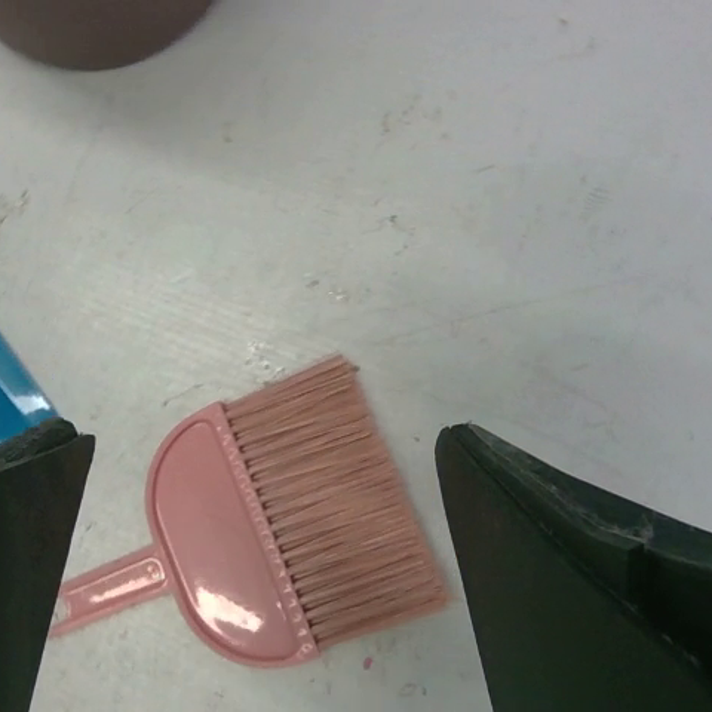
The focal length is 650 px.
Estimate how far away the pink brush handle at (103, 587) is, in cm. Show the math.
Real span ≈ 2.2 cm
Edge pixels: (95, 568), (114, 612)
Apparent span = √((114 − 95)² + (612 − 568)²) = 48 px
Distance = focal length × real span ÷ apparent span = 650 × 2.2 ÷ 48 = 29.8 cm
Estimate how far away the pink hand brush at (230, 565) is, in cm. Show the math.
Real span ≈ 11.5 cm
Edge pixels: (176, 428), (270, 665)
Apparent span = √((270 − 176)² + (665 − 428)²) = 255 px
Distance = focal length × real span ÷ apparent span = 650 × 11.5 ÷ 255 = 29.3 cm
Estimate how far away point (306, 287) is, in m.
0.31
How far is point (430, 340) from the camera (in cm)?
29.9
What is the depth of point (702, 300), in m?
0.29
